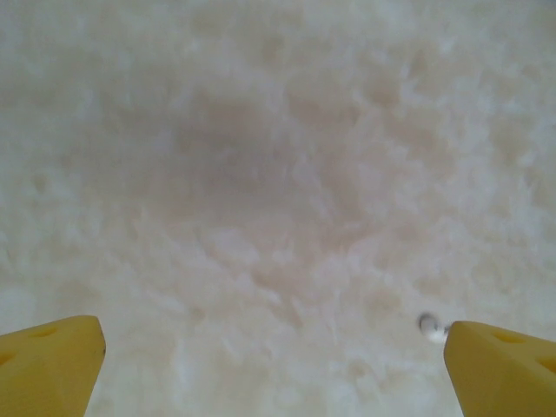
Is the white earbud at [430, 327] more distant from the camera than 18 cm? Reply YES or NO.
YES
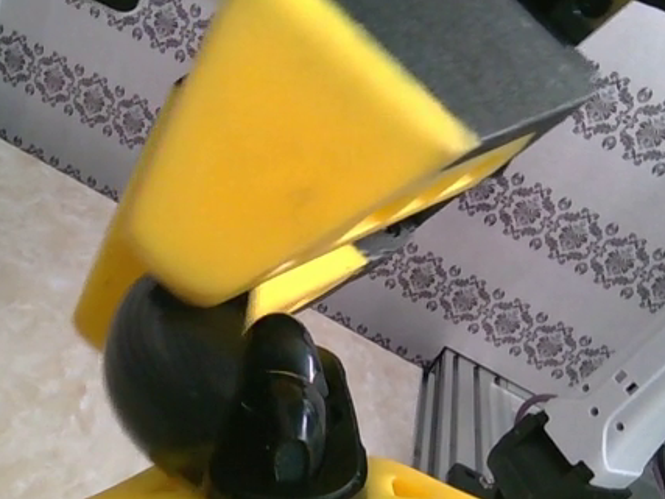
Is the spot at pixel [8, 279] more distant from the camera than 100 cm? Reply YES or NO.
NO
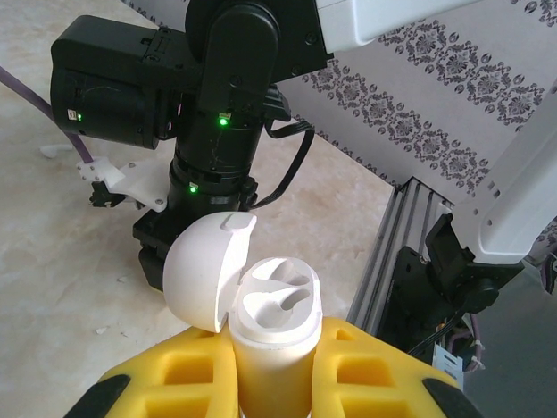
Is the spot at pixel [152, 253] more distant from the camera than 68 cm? Reply YES or NO.
NO
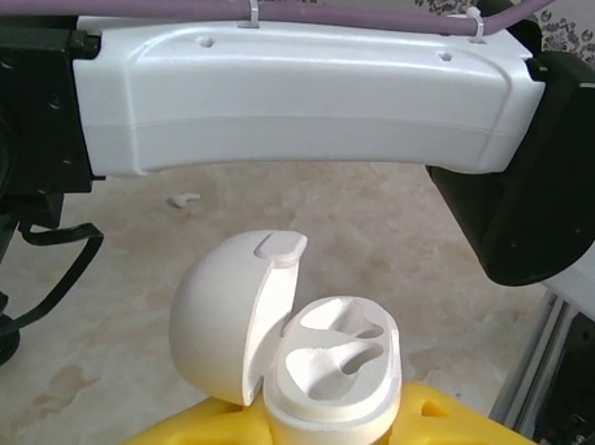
Is the charging case at [326, 439] more distant from the camera than 4.8 cm? Reply YES or NO.
YES
